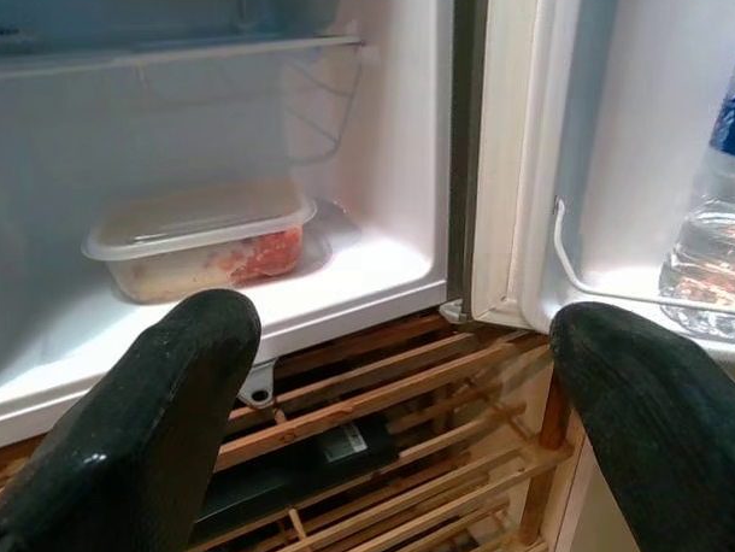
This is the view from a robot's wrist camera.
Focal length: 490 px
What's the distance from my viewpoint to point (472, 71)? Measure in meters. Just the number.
0.332
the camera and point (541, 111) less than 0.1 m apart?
no
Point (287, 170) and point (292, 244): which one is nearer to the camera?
point (292, 244)
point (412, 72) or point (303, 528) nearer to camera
point (412, 72)
